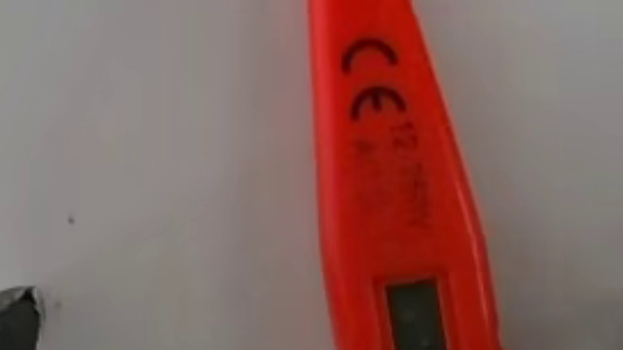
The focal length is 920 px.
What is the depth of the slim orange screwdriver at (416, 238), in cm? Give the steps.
Physical size: about 1.6 cm
Opposite edges: (325, 254), (480, 228)
Size in the image = sqrt((480 - 325)^2 + (254 - 228)^2) = 157 px
Depth = focal length * physical size / size in the image = 920 * 1.6 / 157 = 9.4 cm
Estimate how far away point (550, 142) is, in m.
0.097
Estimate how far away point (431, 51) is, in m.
0.096
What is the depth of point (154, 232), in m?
0.100
